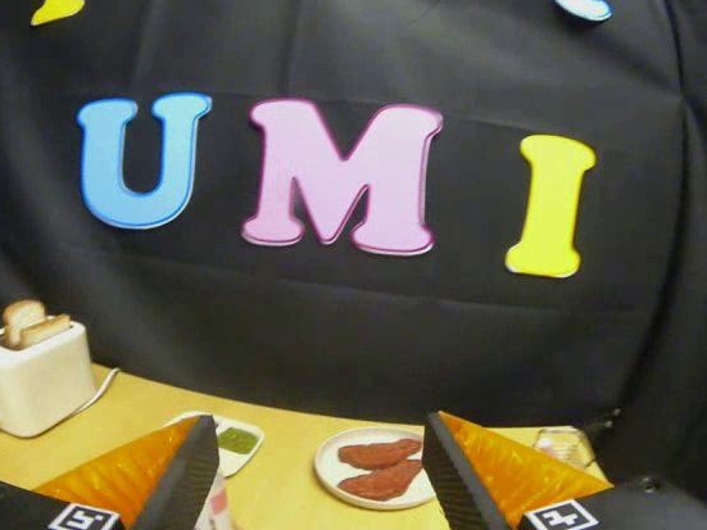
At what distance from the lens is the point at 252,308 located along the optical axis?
76.4cm

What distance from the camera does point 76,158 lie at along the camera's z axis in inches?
28.62

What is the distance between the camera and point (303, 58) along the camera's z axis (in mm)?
689

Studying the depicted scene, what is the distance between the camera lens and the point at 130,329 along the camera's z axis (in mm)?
780

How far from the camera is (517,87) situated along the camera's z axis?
689 mm

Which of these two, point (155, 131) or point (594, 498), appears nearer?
point (594, 498)

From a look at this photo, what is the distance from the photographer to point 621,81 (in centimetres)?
67.6

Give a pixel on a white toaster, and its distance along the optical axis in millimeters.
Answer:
(31, 376), 457 millimeters

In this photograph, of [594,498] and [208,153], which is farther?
[208,153]

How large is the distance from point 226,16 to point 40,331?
2.460 feet

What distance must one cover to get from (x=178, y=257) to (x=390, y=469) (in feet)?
1.857

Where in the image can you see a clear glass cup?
(563,443)

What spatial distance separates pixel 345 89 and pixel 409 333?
0.524 m

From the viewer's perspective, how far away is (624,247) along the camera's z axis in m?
0.730

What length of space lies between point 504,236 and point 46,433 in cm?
88.0

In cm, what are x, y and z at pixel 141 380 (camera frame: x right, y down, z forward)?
(-40.7, 26.3, 71.7)

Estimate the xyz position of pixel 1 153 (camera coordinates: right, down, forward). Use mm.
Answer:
(-853, -305, 723)

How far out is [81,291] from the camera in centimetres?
77.2

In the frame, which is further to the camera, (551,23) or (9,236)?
(9,236)
